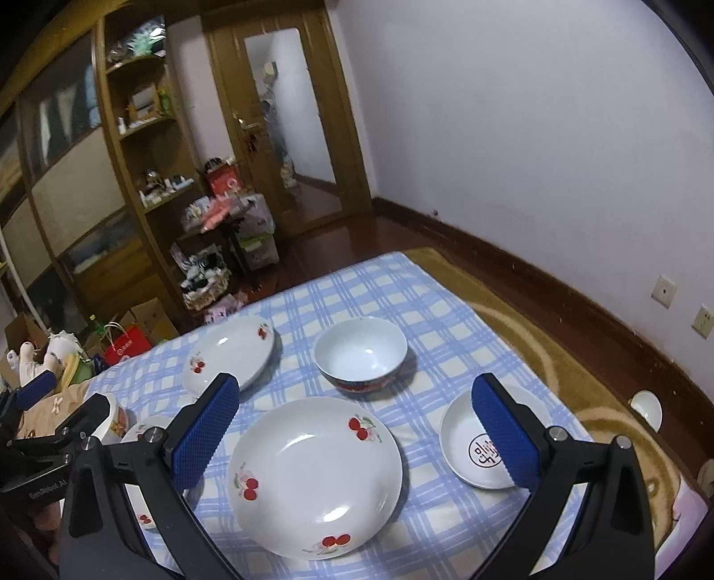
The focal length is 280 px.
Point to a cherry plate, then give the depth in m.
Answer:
(317, 473), 0.249 m

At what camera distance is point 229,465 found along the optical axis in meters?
0.243

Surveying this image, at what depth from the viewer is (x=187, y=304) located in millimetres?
1273

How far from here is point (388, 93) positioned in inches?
53.89

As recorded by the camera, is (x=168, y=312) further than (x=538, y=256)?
Yes

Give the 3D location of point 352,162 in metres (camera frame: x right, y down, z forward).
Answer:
(-0.032, -1.039, 1.972)

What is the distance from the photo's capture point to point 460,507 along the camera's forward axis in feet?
0.616

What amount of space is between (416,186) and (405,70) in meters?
0.752

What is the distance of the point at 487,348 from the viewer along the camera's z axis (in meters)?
0.348

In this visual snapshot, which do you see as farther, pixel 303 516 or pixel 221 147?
pixel 221 147

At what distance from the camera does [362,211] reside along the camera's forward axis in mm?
2207

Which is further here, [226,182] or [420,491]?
[226,182]

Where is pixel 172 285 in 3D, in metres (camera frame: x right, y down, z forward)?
(-1.018, -0.056, 1.274)

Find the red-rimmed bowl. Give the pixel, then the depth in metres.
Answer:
(362, 357), 0.368 metres

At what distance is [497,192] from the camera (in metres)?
1.053

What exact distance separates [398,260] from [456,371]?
0.327 m

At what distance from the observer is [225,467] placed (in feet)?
0.869

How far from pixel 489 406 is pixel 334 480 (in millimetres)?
227

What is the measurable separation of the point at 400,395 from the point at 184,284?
1.399 meters
